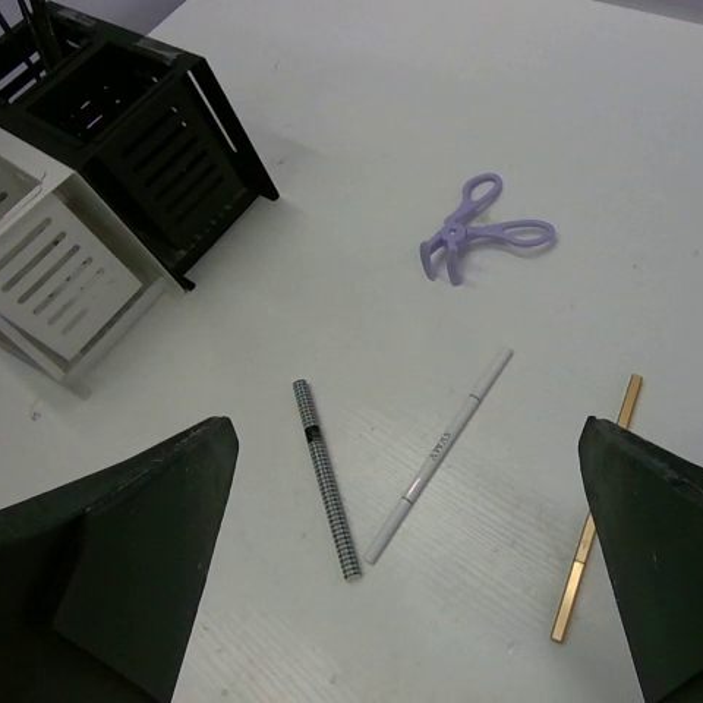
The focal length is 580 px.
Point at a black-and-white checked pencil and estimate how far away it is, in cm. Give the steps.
Pixel: (324, 476)
Edges: (299, 380), (354, 579)
Apparent size = √((354 − 299)² + (579 − 380)²) = 206 px
Real size ≈ 12.7 cm
Distance from the camera = focal length × real size / apparent size = 580 × 12.7 / 206 = 35.8 cm
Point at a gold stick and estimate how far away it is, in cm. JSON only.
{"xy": [576, 577], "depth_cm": 29.1}
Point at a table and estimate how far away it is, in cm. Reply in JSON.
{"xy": [672, 176], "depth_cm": 40.0}
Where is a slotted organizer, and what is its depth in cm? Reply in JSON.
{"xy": [43, 264], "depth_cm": 34.9}
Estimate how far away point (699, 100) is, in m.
0.429
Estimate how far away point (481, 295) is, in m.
0.386
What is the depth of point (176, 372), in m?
0.407
